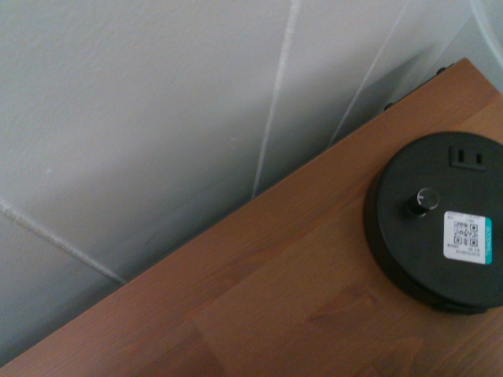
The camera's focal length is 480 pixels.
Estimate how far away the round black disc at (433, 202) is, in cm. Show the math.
Real size: about 11.6 cm
Edges: (433, 134), (433, 307)
Size in the image = 307 - 134 = 173 px
Depth = focal length * real size / size in the image = 480 * 11.6 / 173 = 32.2 cm
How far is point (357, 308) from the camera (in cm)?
31.6
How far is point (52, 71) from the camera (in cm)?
16.6
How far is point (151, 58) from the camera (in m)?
0.194
